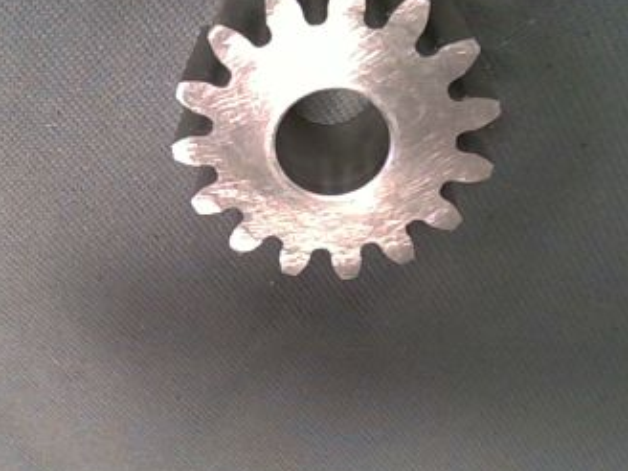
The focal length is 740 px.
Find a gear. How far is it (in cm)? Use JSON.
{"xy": [332, 186], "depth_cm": 10.2}
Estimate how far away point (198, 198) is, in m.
0.102
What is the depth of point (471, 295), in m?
0.137
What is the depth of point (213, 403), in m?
0.157
